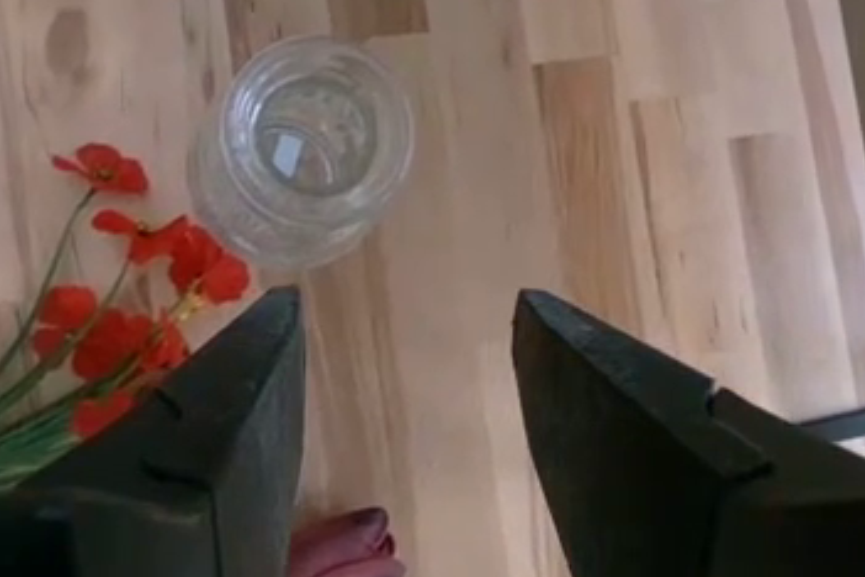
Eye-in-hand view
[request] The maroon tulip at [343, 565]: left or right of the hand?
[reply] left
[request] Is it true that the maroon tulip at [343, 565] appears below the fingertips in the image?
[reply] yes
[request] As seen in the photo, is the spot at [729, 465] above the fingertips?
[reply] no
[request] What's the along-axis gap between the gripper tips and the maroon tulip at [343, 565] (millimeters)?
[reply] around 131 millimeters
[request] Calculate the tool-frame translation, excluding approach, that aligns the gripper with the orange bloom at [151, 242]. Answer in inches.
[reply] left: 3.4 inches, down: 3.0 inches
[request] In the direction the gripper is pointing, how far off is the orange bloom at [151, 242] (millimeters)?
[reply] around 189 millimeters
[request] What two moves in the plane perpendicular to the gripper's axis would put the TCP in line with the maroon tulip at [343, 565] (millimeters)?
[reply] left: 12 millimeters, down: 182 millimeters
